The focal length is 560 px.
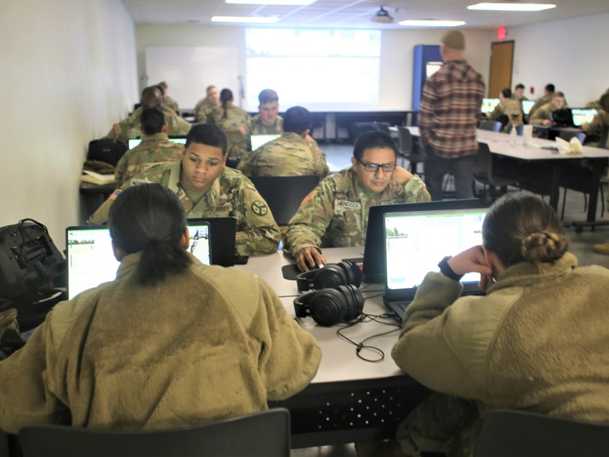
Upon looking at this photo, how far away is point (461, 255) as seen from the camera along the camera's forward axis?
1458 mm

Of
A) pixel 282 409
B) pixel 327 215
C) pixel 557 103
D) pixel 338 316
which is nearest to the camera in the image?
pixel 282 409

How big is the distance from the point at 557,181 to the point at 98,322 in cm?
516

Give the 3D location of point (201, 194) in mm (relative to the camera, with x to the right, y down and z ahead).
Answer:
(-475, -154, 2600)

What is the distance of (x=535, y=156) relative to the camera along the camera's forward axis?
17.4ft

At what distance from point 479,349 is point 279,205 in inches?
102

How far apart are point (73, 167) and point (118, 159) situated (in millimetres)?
768

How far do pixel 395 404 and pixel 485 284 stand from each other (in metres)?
0.72

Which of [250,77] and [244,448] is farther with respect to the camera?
[250,77]

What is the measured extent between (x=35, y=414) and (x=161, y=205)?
503 mm

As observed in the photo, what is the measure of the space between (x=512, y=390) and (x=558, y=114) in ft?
30.1

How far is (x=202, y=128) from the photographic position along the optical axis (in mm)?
2533

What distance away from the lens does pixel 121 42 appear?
27.7ft

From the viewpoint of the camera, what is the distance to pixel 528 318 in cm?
117

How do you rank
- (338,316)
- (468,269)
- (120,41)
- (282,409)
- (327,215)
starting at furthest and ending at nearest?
(120,41) → (327,215) → (338,316) → (468,269) → (282,409)

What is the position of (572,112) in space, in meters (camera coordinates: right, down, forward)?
(4.39, -1.90, 9.22)

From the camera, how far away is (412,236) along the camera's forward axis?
1.86 meters

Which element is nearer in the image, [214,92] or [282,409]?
[282,409]

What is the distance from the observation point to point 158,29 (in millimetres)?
12362

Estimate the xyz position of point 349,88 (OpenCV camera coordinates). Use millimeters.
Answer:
(1059, -3322, 13414)

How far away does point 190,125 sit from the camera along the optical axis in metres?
6.63

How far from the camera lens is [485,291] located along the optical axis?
1.44 meters

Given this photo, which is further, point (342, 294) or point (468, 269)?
point (342, 294)
